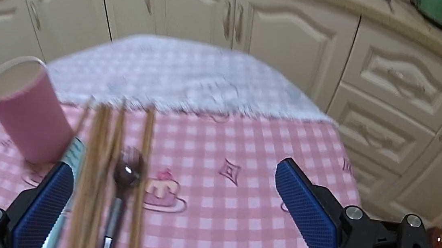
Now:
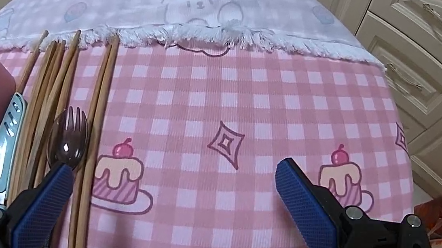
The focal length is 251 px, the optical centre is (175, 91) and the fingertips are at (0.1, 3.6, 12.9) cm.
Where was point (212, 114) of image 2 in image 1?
[219, 155]
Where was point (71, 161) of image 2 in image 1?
[132, 180]
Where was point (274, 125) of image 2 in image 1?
[258, 160]
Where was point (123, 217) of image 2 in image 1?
[167, 215]
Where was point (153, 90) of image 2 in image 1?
[182, 140]
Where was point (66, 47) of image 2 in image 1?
[115, 108]
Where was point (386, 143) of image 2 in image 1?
[335, 169]
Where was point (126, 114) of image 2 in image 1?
[165, 154]
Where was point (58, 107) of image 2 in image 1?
[115, 148]
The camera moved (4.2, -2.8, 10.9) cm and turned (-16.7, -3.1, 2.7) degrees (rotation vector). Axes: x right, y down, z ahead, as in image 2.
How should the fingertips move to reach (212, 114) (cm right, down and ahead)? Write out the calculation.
In image 1: (219, 155)
Lens distortion: too large to triangulate
Estimated depth ~ 17.7 cm
Right of the camera = (x - centre x) * depth / focal length = (212 - 175) * 17.7 / 251 = 2.6 cm
Down from the camera = (y - centre y) * depth / focal length = (114 - 91) * 17.7 / 251 = 1.6 cm
Offset = (right, down, depth) - fingertips = (2.6, 1.6, 17.7) - (0.1, 3.6, 12.9) = (2.5, -2.0, 4.8) cm
Between the fingers? no
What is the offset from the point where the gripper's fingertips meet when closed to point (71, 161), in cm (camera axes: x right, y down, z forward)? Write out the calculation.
In image 1: (132, 180)
Lens distortion: too large to triangulate
Estimated depth ~ 15.5 cm
Right of the camera ~ -7.1 cm
Down from the camera ~ 4.8 cm
Offset = (right, down, depth) - fingertips = (-7.1, 4.8, 15.5) - (0.1, 3.6, 12.9) = (-7.2, 1.2, 2.6) cm
Between the fingers? no
